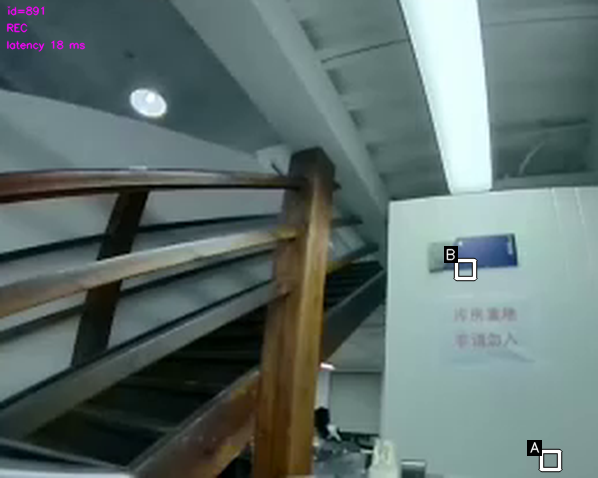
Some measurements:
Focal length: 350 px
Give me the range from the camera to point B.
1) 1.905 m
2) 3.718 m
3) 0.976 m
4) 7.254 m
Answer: 3)
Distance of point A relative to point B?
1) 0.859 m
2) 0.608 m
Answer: 2)
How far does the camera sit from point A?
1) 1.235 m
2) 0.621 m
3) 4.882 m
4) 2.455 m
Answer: 2)
